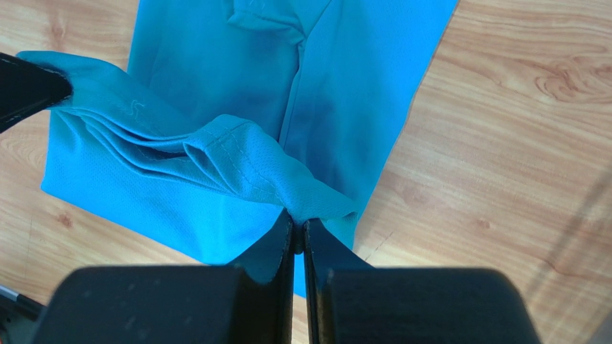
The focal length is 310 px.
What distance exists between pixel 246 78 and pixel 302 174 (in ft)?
0.384

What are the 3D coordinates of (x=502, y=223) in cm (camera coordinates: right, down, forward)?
(13.8, 3.6, 21.1)

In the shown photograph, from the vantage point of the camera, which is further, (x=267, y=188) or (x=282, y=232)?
(x=267, y=188)

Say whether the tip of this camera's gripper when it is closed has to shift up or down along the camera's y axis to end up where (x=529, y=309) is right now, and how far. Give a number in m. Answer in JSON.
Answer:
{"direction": "down", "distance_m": 0.083}

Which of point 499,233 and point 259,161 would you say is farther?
point 499,233

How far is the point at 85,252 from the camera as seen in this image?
30.6 centimetres

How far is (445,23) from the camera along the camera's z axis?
190 mm

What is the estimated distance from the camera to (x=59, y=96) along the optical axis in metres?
0.156

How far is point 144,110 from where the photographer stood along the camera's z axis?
161 millimetres

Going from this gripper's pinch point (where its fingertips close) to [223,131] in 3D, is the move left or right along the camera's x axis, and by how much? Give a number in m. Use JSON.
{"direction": "left", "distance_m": 0.034}

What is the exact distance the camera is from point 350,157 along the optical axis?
0.216 m

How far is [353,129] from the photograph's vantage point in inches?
8.37

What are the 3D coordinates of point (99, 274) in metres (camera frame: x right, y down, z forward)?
(-0.022, 0.011, 0.033)

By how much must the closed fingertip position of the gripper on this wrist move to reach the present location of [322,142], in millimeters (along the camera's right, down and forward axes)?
(15, -37, 68)

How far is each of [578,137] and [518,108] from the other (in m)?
0.040

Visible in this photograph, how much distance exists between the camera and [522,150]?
0.198m

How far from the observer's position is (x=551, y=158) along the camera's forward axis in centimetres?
19.5

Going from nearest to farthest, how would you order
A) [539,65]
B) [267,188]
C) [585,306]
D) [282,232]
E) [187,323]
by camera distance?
[187,323] < [282,232] < [267,188] < [539,65] < [585,306]

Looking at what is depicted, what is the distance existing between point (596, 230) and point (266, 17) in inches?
10.16

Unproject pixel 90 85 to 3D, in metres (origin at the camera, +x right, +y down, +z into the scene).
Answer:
(-0.109, -0.044, 0.156)

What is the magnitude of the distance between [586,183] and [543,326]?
108mm

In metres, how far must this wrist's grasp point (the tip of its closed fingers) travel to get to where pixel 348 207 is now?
0.024

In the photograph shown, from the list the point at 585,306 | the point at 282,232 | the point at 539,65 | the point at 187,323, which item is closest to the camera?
the point at 187,323

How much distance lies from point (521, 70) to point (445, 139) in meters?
0.059

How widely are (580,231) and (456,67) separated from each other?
13.5cm

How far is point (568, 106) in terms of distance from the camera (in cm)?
18.7

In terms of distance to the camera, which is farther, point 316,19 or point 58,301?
point 316,19
